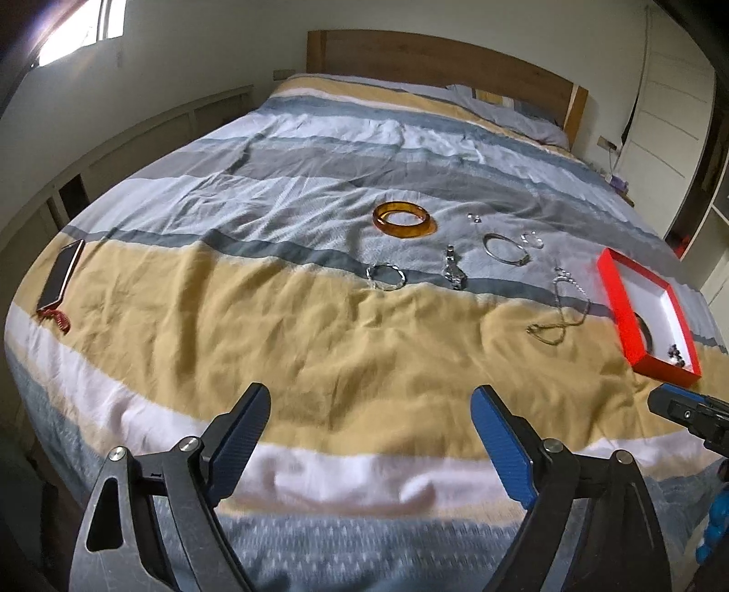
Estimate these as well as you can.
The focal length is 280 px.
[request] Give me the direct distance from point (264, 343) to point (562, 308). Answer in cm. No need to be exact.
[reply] 32 centimetres.
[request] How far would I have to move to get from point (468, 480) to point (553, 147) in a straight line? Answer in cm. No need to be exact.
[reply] 167 centimetres.
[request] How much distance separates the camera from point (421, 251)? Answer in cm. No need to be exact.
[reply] 32 centimetres.
